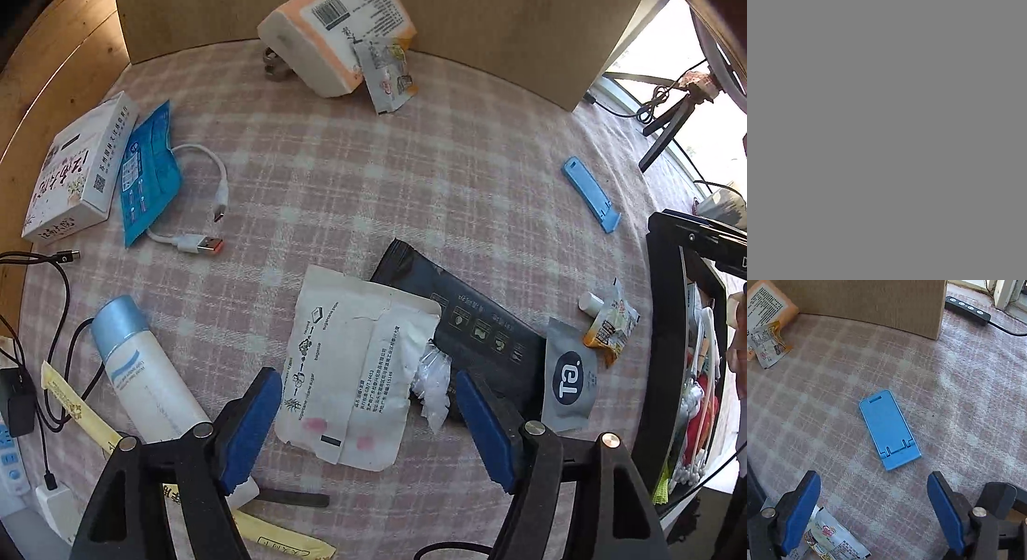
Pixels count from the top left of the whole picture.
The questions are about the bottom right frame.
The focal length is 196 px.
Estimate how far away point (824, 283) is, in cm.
19.7
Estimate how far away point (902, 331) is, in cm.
21.9
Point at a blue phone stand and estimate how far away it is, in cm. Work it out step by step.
Position in the image: (888, 430)
Edges: (872, 395), (904, 464)
Size in pixels = sqrt((904 - 872)^2 + (464 - 395)^2) = 76 px
True size ≈ 7.6 cm
Depth = focal length * true size / size in pixels = 196 * 7.6 / 76 = 19.6 cm
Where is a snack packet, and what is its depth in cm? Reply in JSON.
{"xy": [835, 544], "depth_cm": 14.9}
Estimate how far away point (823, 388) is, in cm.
21.9
